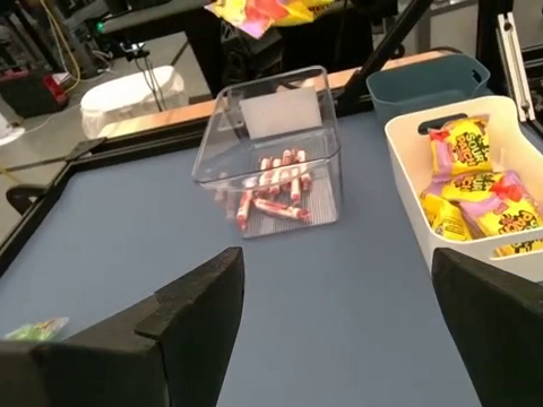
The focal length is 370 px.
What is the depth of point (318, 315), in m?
0.342
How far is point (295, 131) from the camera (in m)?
0.571
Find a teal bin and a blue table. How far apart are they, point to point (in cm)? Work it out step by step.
Teal bin: pixel (428, 78), depth ~ 54.7 cm
Blue table: pixel (110, 249), depth ~ 48.2 cm
Offset across the image ~ 50.6 cm
Depth offset = 54.7 - 48.2 = 6.5 cm
Distance = sqrt(offset across the image**2 + depth offset**2) = sqrt(50.6**2 + 6.5**2) = 51.0 cm
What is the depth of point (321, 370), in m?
0.304
